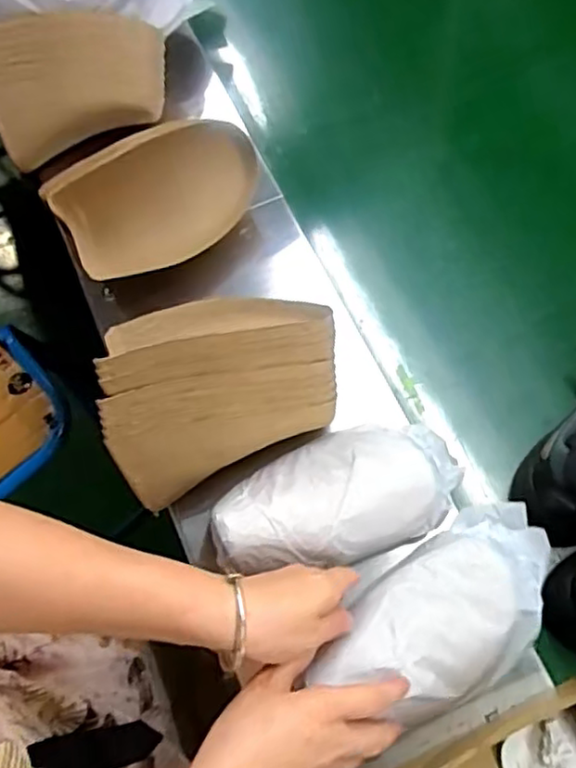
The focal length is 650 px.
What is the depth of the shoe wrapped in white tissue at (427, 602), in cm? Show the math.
Endpoints: (305, 685), (525, 509)
Real span ≈ 22.0 cm
Span in pixels = √((525 − 305)² + (685 − 509)²) = 282 px
Depth = focal length × real span / span in pixels = 650 × 22.0 / 282 = 50.7 cm
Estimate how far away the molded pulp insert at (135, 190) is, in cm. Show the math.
Endpoints: (73, 245), (255, 150)
Real span ≈ 19.8 cm
Span in pixels = √((255 − 73)² + (245 − 150)²) = 205 px
Depth = focal length × real span / span in pixels = 650 × 19.8 / 205 = 62.8 cm
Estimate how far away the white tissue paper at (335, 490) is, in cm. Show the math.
Endpoints: (213, 549), (454, 459)
Real span ≈ 21.4 cm
Span in pixels = √((454 − 213)² + (549 − 459)²) = 257 px
Depth = focal length × real span / span in pixels = 650 × 21.4 / 257 = 54.1 cm
